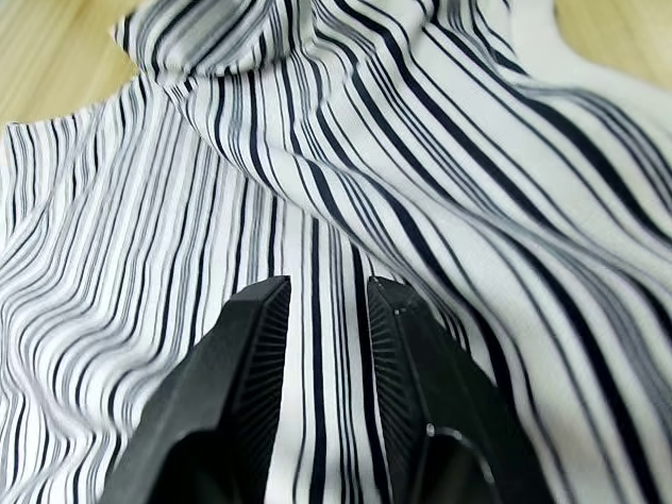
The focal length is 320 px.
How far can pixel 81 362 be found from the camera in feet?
0.498

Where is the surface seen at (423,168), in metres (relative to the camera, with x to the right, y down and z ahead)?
(0.033, -0.032, 0.124)

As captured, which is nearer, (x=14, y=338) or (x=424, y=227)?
(x=424, y=227)

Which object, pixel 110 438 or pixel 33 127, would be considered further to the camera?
pixel 33 127

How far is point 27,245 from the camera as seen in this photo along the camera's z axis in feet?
0.706

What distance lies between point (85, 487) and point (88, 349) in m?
0.060

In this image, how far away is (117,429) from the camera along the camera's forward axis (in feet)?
0.428

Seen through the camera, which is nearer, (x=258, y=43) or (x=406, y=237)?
(x=406, y=237)

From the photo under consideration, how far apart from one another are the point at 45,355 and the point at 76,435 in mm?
49

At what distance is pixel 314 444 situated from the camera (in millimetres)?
106

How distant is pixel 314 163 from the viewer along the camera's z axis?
0.483 ft

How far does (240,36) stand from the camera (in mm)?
198

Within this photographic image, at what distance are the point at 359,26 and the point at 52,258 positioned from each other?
0.730ft

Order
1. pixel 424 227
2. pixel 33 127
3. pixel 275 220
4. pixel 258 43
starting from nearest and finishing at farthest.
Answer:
pixel 424 227 < pixel 275 220 < pixel 258 43 < pixel 33 127

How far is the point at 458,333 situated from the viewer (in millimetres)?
94

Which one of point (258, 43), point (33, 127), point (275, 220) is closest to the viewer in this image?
point (275, 220)

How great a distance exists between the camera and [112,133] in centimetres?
23.2

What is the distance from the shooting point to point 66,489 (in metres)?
0.127

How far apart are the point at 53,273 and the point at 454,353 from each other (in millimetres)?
233

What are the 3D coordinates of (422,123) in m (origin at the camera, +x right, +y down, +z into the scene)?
(0.035, -0.051, 0.132)

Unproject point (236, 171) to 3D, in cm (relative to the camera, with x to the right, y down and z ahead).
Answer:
(-5.1, -4.1, 16.8)

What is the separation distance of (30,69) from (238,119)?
389mm
